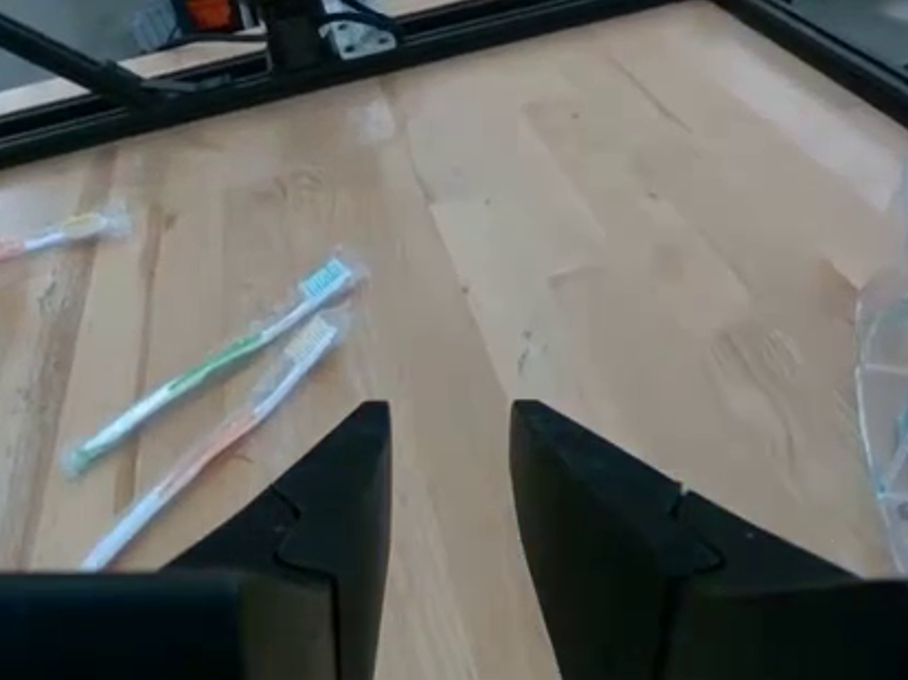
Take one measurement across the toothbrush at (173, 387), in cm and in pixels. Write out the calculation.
True size ≈ 19.0 cm
Opposite edges: (62, 463), (352, 265)
Size in the image = sqrt((352 - 62)^2 + (463 - 265)^2) = 351 px
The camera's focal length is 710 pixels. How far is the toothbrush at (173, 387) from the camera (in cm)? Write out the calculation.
Distance = focal length * true size / size in the image = 710 * 19.0 / 351 = 38.4 cm
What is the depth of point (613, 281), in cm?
38.9
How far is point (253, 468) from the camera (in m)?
0.339
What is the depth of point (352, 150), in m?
0.538
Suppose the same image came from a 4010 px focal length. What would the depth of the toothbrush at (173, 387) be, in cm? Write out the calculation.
Distance = focal length * true size / size in the image = 4010 * 19.0 / 351 = 217.1 cm
